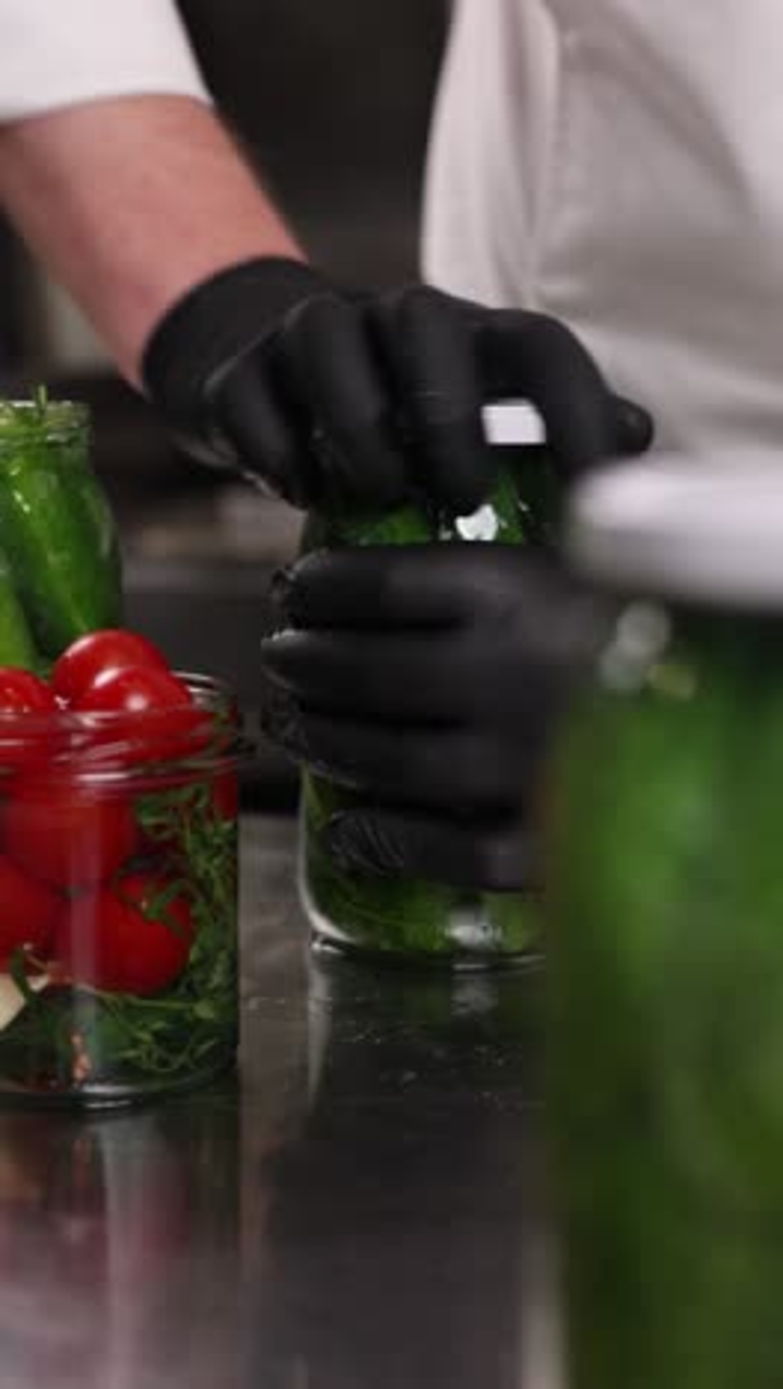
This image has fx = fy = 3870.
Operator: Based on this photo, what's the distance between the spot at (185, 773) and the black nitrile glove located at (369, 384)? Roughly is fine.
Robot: My estimate is 13 cm.
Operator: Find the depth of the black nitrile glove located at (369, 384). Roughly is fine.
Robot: 106 cm.
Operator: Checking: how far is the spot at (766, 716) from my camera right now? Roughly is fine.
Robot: It's 63 cm away.
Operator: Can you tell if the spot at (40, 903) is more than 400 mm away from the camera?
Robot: Yes.
